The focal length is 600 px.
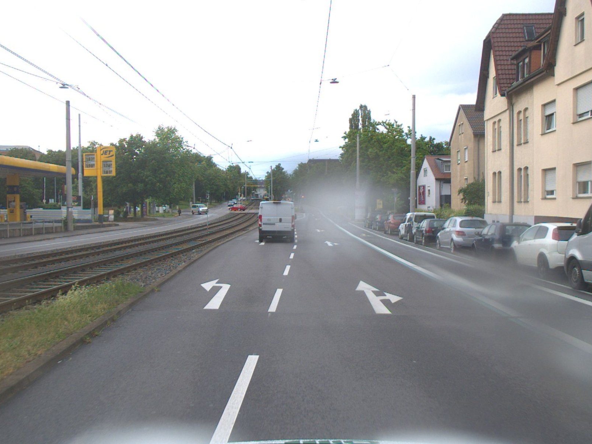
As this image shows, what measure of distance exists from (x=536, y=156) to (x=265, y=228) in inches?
590

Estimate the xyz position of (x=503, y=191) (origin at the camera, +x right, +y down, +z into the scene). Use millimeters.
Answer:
(12980, -1815, 37238)

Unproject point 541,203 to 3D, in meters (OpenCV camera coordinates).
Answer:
(12.89, -0.94, 31.33)

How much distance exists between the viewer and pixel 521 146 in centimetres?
3438

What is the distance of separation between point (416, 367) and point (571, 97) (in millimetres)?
24355

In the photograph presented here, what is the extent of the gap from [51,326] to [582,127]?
24527 millimetres

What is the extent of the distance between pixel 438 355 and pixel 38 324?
16.6 feet

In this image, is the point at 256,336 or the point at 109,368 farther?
the point at 256,336

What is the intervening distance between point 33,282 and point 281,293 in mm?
6243

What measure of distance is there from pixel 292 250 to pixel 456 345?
19128 millimetres

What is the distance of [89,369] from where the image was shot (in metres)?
6.07

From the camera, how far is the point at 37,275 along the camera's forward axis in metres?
16.1

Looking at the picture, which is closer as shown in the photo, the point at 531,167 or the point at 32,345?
the point at 32,345

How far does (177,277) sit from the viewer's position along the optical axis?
48.5 feet

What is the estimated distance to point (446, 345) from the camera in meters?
7.37

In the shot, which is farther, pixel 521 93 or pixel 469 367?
pixel 521 93

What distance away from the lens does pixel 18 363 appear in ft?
19.1

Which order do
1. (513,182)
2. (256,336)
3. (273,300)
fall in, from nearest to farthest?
1. (256,336)
2. (273,300)
3. (513,182)

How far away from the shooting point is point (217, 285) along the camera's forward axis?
13.2 metres

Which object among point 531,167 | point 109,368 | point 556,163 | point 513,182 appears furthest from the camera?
point 513,182

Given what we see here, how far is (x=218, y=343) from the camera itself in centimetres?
735

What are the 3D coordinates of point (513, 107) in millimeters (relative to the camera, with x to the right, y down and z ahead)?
(13000, -6550, 35659)

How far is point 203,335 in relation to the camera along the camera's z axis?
25.3ft
